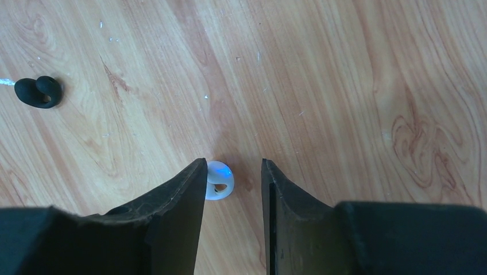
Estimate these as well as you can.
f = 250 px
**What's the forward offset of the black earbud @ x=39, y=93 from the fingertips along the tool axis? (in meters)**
around 0.051 meters

